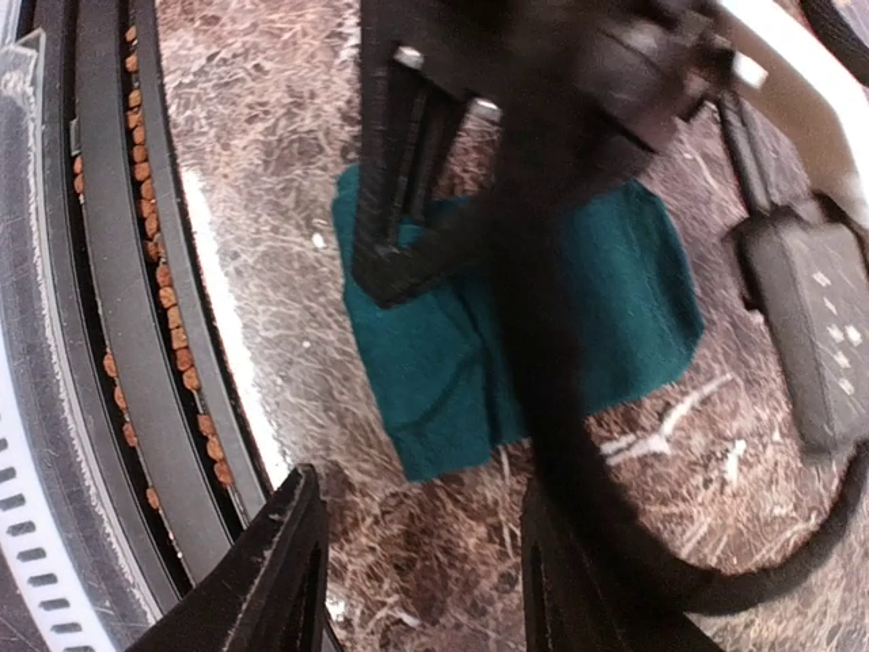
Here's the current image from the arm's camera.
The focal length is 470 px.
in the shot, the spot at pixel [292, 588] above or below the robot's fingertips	Below.
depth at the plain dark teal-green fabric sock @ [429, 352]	0.124 m.
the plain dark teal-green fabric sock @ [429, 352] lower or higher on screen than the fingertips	Higher.
